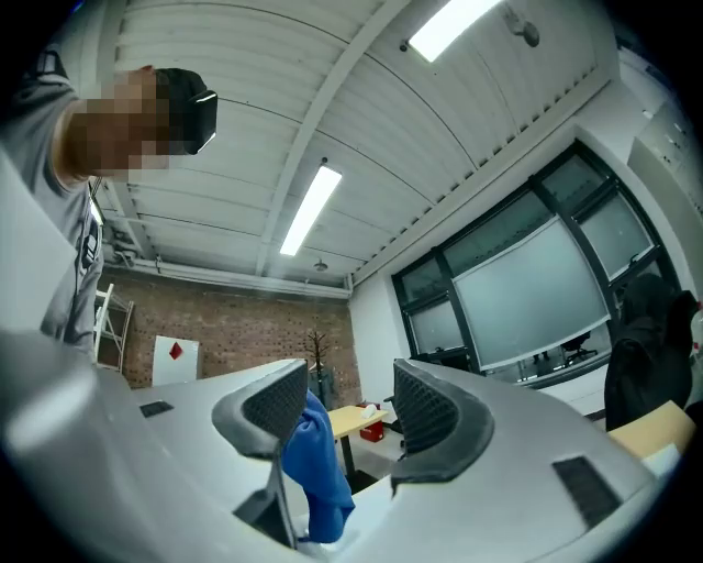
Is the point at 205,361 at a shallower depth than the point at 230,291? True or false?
true

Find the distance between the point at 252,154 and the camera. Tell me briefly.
Somewhere near 1.18 m.

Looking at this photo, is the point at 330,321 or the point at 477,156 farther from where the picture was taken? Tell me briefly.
The point at 330,321, by depth.

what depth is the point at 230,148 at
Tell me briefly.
Somewhere near 1.07 m.

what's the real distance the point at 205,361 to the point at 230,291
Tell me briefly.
Just about 1.16 m.

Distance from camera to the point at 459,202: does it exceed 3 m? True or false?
false

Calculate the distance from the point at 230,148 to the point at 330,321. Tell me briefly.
Looks like 3.05 m.

